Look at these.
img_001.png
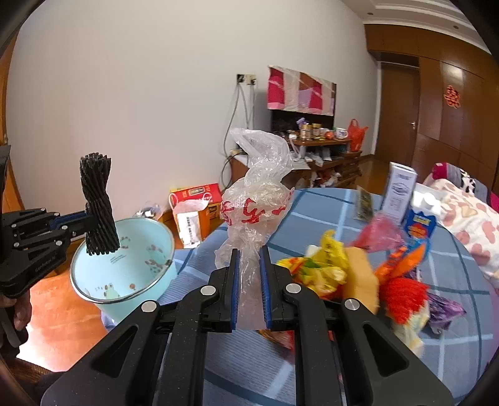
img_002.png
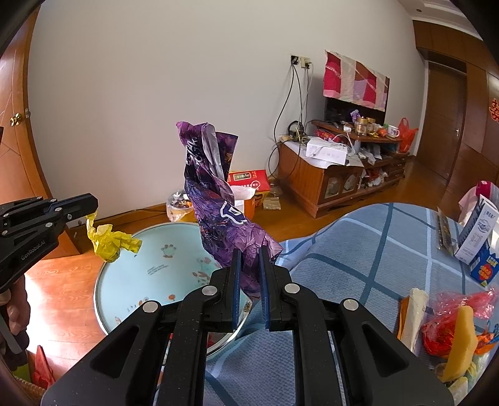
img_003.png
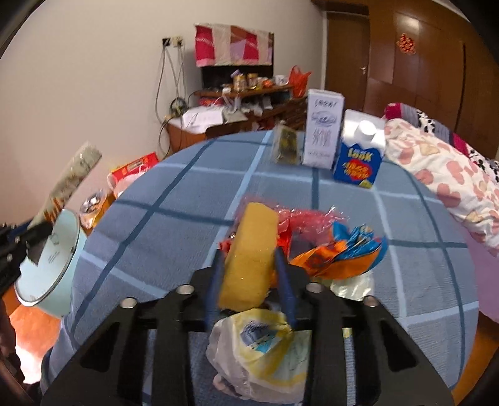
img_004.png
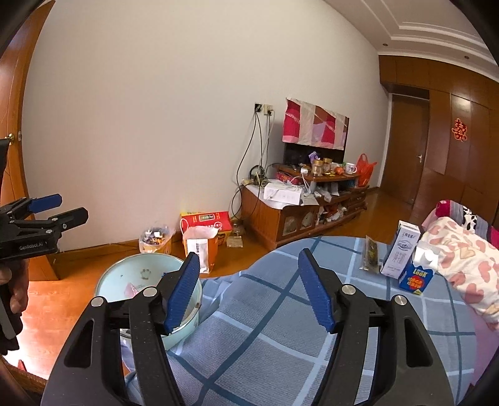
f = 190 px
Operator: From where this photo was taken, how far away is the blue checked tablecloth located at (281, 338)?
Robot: 23.2 centimeters
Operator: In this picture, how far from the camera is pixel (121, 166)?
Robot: 106.9 centimeters
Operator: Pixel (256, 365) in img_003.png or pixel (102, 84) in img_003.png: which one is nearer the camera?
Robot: pixel (256, 365) in img_003.png
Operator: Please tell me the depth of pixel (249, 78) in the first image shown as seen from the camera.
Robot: 130.9 centimeters
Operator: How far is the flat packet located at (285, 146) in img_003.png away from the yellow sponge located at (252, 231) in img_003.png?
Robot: 26.0 centimeters
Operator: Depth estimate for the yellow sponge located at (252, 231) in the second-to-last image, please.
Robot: 13.5 centimeters
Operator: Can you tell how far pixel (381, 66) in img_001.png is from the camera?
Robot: 233.8 centimeters
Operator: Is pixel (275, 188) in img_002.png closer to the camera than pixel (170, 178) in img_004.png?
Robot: no
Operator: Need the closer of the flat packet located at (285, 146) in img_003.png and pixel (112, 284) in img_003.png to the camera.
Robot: pixel (112, 284) in img_003.png
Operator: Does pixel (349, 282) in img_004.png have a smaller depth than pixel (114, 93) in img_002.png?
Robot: yes
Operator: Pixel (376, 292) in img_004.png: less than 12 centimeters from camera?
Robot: no
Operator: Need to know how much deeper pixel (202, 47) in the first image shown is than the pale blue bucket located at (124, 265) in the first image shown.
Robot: 63.1 centimeters
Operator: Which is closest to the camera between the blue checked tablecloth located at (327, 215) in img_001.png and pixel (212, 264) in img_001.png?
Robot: pixel (212, 264) in img_001.png
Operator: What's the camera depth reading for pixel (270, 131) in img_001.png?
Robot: 150.3 centimeters
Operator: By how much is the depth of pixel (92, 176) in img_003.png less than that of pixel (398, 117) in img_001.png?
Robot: 146.8 centimeters
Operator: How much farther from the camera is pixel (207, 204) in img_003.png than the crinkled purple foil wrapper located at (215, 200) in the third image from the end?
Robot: 12.0 centimeters
